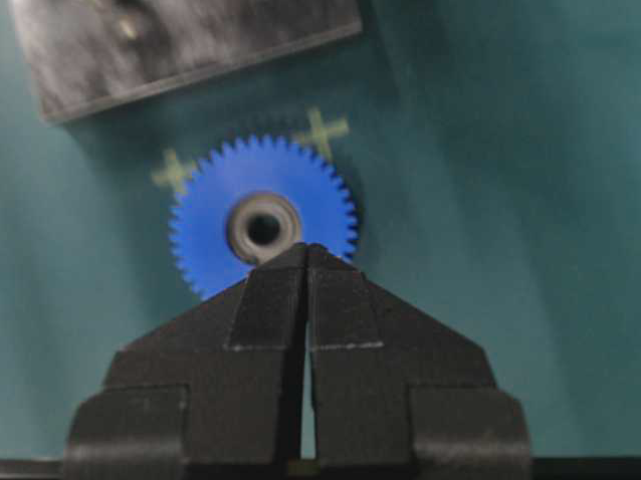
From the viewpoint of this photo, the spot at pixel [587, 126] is 30.0 cm away.
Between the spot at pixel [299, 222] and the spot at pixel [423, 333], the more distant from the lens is the spot at pixel [299, 222].
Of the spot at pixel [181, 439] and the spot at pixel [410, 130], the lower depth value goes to the spot at pixel [181, 439].
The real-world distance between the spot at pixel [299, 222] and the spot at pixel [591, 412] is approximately 15.9 cm.
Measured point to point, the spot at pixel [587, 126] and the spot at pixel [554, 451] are 15.0 cm apart.
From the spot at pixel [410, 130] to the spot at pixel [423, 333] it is 22.2 cm.
